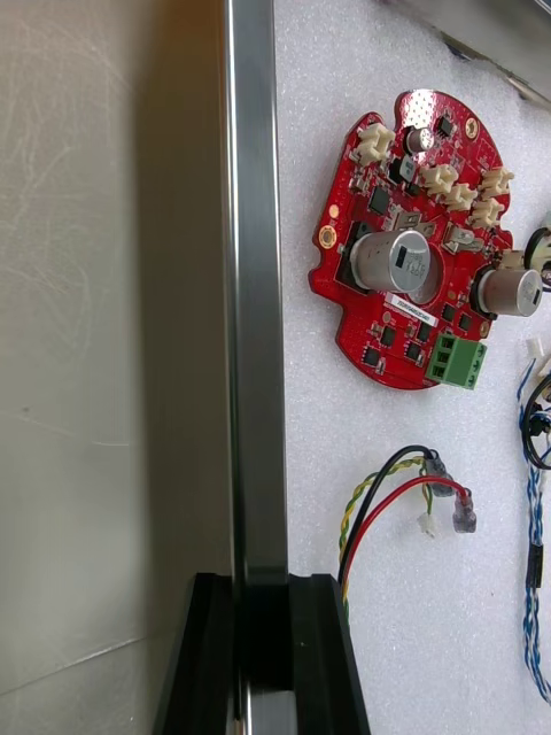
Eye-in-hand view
In this image, the depth of pixel x=366, y=502 is roughly 166mm.
As the crow flies, pixel x=145, y=380 to pixel x=434, y=218 is 125mm.
The distance of pixel x=340, y=44 from pixel x=57, y=284 is about 127mm.
Pixel x=129, y=727 lies at a distance from pixel x=478, y=231 of about 206mm.
The z-distance from the camera to pixel x=57, y=284 is 109mm.
From where the picture was taken, pixel x=340, y=44 is about 154mm away.
